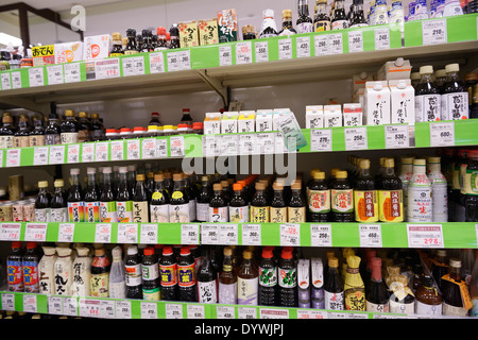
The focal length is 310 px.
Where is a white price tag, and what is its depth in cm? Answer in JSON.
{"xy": [425, 236], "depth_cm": 113.4}
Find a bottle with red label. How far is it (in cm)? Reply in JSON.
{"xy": [15, 268], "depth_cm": 154.7}
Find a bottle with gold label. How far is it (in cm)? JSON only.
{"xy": [390, 194], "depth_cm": 119.1}
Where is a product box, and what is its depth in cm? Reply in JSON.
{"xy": [376, 103], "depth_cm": 119.1}
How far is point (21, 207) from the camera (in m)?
1.52
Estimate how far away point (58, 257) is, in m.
1.51
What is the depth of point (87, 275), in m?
1.47
